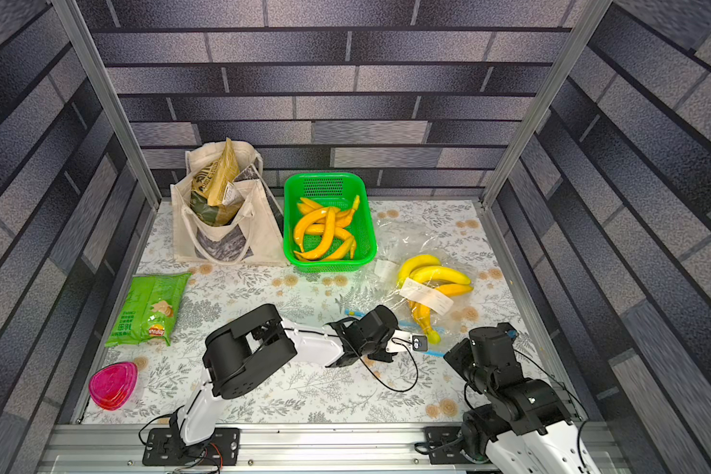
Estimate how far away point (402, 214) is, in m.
1.19
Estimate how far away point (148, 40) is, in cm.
86.0
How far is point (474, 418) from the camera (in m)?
0.67
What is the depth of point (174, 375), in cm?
85.5
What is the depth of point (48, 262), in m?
0.75
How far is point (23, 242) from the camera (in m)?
0.68
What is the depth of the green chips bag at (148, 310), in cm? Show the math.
Endpoints: (122, 302), (175, 318)
Real span ≈ 14.5 cm
Apparent span = √((175 - 122)² + (318 - 302)²) = 55 px
Focal length ≈ 350 px
Depth = focal length × real span / apparent span = 350 × 14.5 / 55 = 92.3 cm
